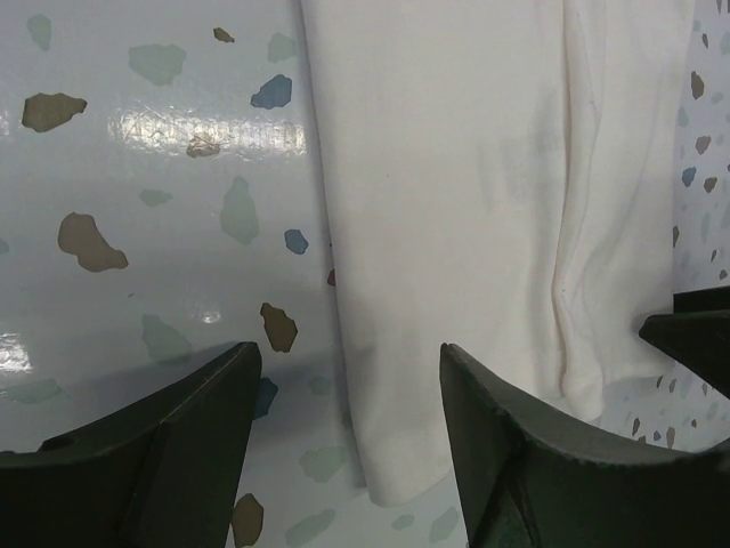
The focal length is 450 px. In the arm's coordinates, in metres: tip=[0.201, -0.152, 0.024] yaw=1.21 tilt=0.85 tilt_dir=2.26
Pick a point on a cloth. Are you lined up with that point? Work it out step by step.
Cloth: at (497, 134)
Where the gripper would land if lowered vertically: (323, 337)
Error right in the picture ~ 0.085 m
Error up in the picture ~ 0.081 m
Picture right, in the arm's axes = (cos(yaw), sin(yaw)) = (cos(1.21), sin(1.21)) = (0.353, 0.936)
Picture up, in the arm's axes = (-sin(yaw), cos(yaw)) = (-0.936, 0.353)
Move = error right * picture right + error up * picture up = 0.085 * (0.353, 0.936) + 0.081 * (-0.936, 0.353) = (-0.046, 0.108) m
Goal = tip + move = (0.201, -0.152) + (-0.046, 0.108) = (0.155, -0.044) m
Length of the move = sqrt((-0.046)**2 + 0.108**2) = 0.117 m
Lined up (within 0.02 m)? 0.117 >= 0.02, so no
